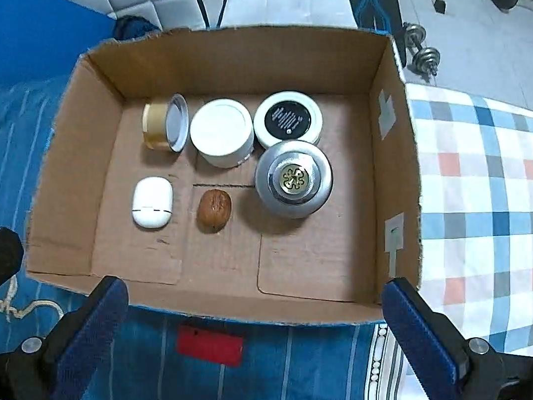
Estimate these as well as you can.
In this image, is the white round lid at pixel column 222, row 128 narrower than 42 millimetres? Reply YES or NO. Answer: NO
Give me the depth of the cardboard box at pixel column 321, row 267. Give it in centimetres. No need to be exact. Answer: Approximately 30 centimetres.
